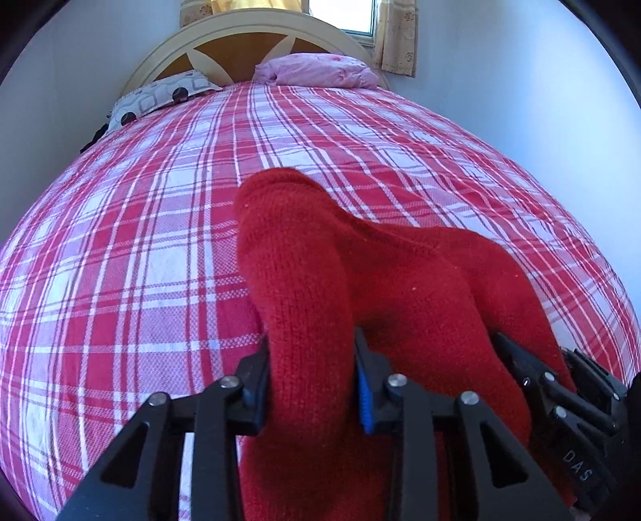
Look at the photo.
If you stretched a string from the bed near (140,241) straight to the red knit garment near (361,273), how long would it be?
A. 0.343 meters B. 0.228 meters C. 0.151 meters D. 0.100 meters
B
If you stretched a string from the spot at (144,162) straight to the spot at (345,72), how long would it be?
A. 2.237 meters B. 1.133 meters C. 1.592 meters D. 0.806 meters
B
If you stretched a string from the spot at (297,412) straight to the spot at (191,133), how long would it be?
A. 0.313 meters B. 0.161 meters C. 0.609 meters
C
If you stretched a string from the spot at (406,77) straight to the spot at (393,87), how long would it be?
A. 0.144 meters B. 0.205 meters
A
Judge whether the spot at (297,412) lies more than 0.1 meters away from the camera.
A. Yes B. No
B
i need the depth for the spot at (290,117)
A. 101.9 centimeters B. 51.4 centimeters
B
